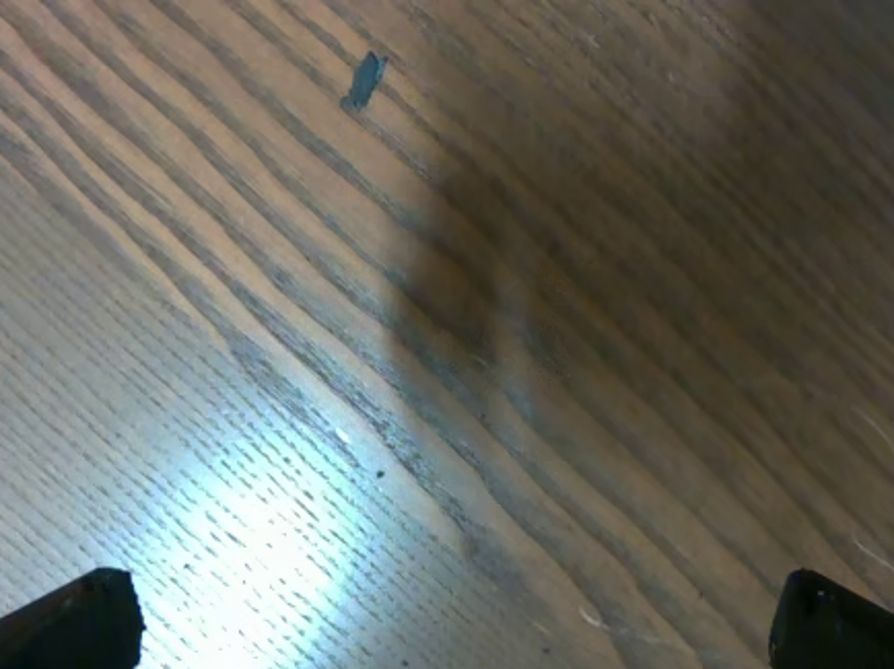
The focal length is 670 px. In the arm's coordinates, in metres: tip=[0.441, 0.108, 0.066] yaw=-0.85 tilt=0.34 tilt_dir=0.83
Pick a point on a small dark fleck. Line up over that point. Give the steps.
Small dark fleck: pixel (371, 64)
Going straight down, the gripper lands at: (451, 464)
Offset right in the picture ≈ -0.020 m
Offset up in the picture ≈ 0.100 m
Picture right, in the arm's axes = (cos(yaw), sin(yaw)) = (cos(-0.85), sin(-0.85)) = (0.660, -0.751)
Picture up, in the arm's axes = (-sin(yaw), cos(yaw)) = (0.751, 0.660)
Move = offset right · picture right + offset up · picture up = -0.020 · (0.660, -0.751) + 0.100 · (0.751, 0.660) = (0.062, 0.081) m
New position = tip + move = (0.441, 0.108) + (0.062, 0.081) = (0.503, 0.189) m
Length of the move = √(0.062² + 0.081²) = 0.102 m
Lined up before moving (within 0.02 m)? 0.102 ≥ 0.02, so no
